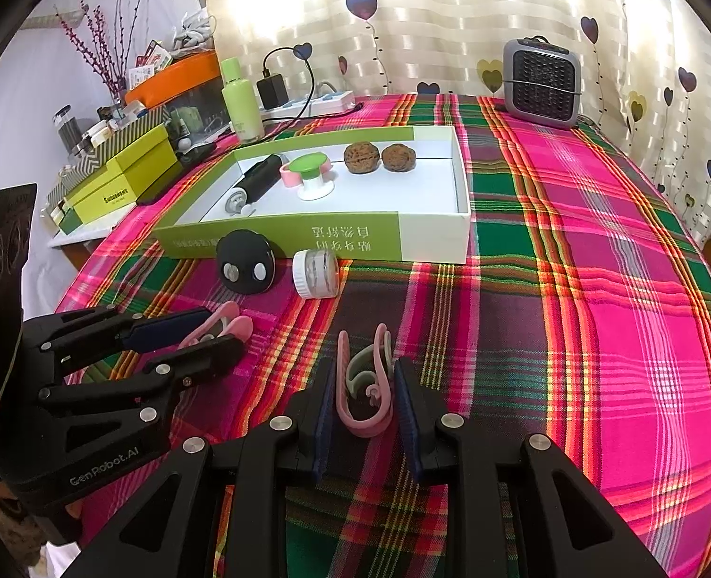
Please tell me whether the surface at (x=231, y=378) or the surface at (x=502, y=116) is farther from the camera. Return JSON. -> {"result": "surface at (x=502, y=116)"}
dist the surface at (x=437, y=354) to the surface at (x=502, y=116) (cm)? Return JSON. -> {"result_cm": 40.1}
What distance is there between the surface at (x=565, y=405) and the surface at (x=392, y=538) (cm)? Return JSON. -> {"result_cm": 9.2}
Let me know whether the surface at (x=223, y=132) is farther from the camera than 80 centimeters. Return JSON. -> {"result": false}
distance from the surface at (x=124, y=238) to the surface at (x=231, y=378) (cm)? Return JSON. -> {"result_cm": 31.1}
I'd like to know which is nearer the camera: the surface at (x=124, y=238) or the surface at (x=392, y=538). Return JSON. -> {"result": "surface at (x=392, y=538)"}
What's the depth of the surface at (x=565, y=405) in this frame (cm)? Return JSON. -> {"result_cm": 9.7}
